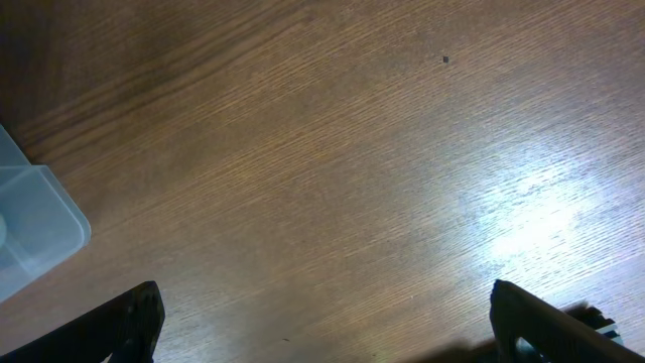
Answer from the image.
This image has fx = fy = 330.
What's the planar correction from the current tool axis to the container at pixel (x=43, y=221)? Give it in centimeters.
Left: 23.8 cm, down: 7.6 cm.

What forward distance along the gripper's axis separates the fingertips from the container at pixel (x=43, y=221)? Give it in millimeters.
About 165 mm.

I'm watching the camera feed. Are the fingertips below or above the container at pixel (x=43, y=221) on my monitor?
Below.

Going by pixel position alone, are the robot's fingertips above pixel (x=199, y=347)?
Yes.

